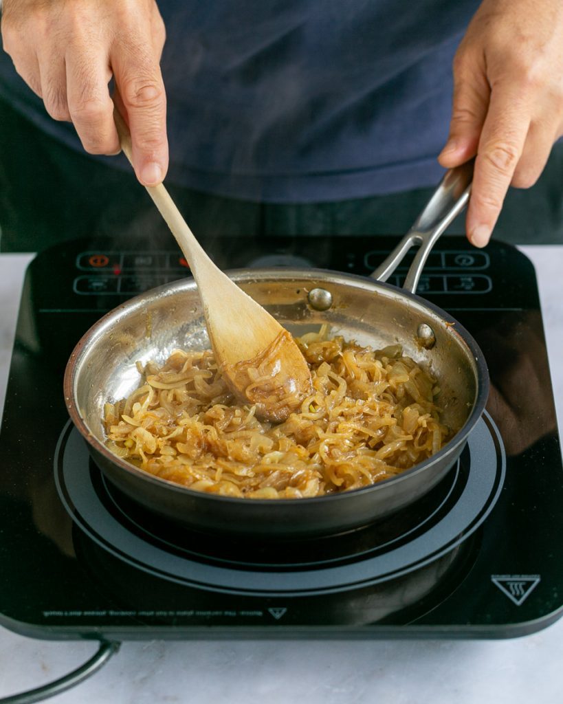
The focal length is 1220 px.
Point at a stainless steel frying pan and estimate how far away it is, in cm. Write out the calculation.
Location: (300, 315)
Edge pixels: (82, 431), (462, 328)
Size in the image = √((462 - 82)² + (431 - 328)²) = 394 px
Real size ≈ 22.8 cm
Depth = focal length · real size / size in the image = 1220 · 22.8 / 394 = 70.6 cm
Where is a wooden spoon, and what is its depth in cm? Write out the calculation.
Location: (236, 322)
Edge pixels: (113, 113), (291, 411)
Size in the image = √((291 - 113)² + (411 - 113)²) = 347 px
Real size ≈ 19.9 cm
Depth = focal length · real size / size in the image = 1220 · 19.9 / 347 = 70.0 cm
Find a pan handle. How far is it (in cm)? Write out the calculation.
Location: (430, 225)
Edge pixels: (385, 280), (473, 159)
Size in the image = √((473 - 385)² + (280 - 159)²) = 150 px
Real size ≈ 8.9 cm
Depth = focal length · real size / size in the image = 1220 · 8.9 / 150 = 72.4 cm
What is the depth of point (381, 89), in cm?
90.3
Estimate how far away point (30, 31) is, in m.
0.686
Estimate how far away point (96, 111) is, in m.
0.662
